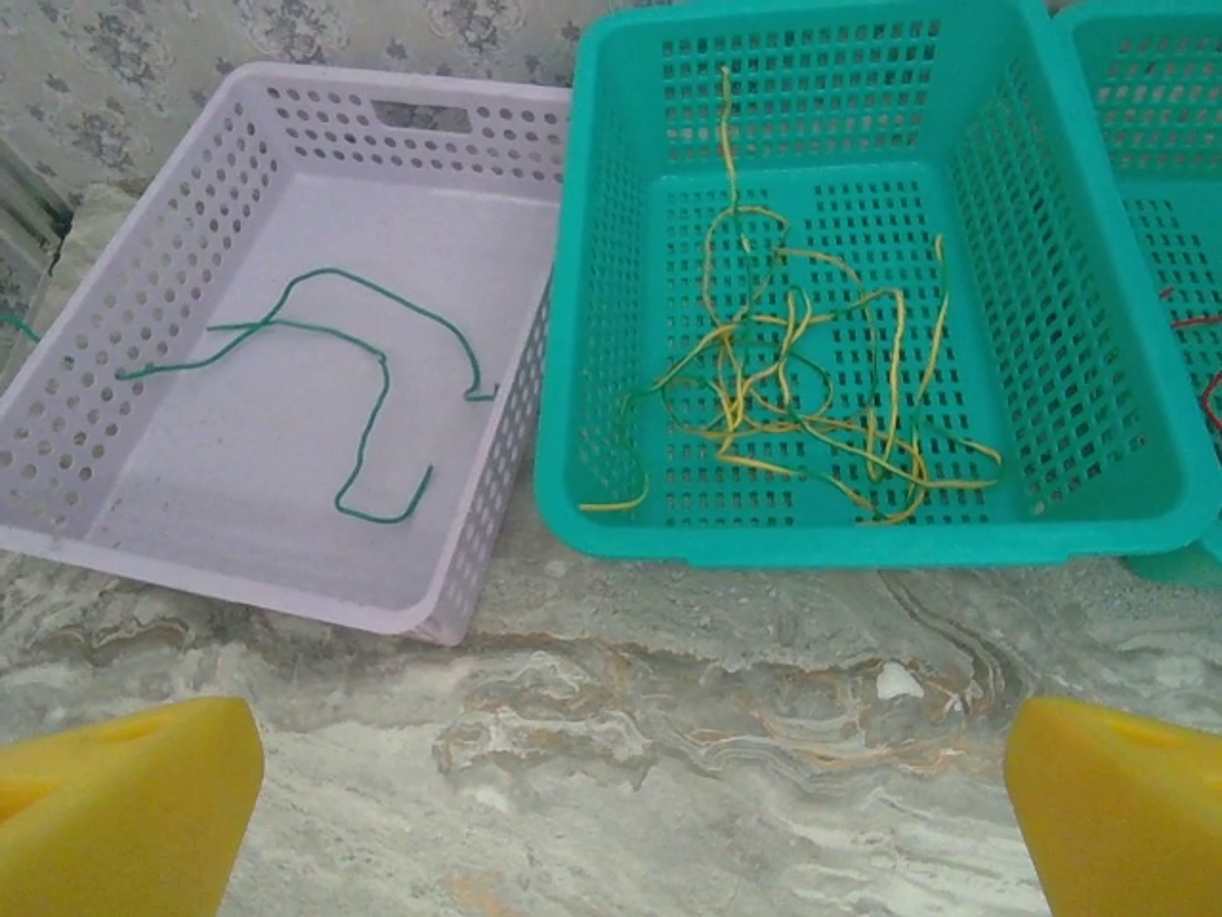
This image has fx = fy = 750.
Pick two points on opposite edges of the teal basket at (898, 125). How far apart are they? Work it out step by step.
Physical span ≈ 26.5 cm
Edge pixels: (554, 283), (1152, 283)
Apparent span = 1152 − 554 = 598 px
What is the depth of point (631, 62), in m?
0.453
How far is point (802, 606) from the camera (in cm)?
38.0
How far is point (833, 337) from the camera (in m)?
0.453
